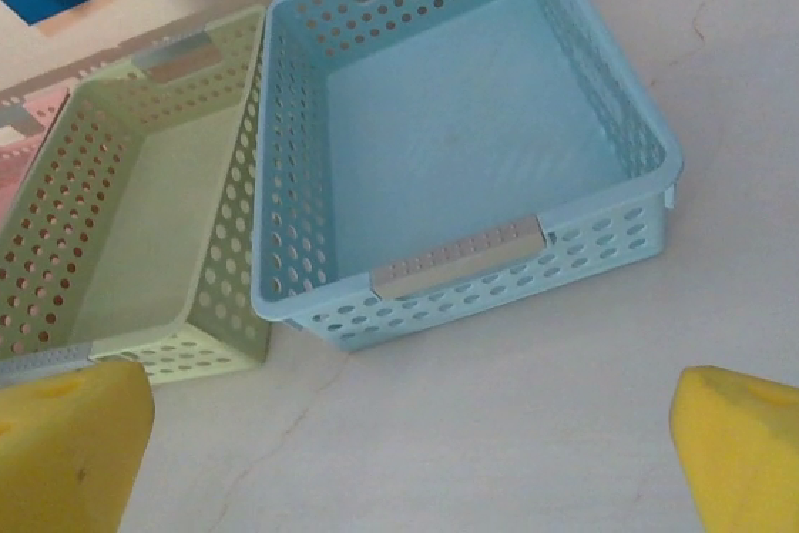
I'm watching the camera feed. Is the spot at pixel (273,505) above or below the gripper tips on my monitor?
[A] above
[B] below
[B]
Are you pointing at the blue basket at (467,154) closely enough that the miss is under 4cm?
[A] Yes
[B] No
[B]
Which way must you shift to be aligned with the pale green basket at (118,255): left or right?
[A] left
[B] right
[A]
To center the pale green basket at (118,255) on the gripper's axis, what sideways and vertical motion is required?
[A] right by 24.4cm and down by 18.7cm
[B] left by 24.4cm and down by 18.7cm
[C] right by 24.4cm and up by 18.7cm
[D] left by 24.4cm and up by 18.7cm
[B]
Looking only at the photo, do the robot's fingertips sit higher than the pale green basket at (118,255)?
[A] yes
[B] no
[B]
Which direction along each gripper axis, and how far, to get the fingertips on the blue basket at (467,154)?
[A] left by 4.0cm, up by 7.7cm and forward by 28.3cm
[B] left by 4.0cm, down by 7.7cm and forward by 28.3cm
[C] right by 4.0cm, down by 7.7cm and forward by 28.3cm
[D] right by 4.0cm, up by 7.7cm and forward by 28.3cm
[C]
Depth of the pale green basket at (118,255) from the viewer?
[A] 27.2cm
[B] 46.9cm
[B]
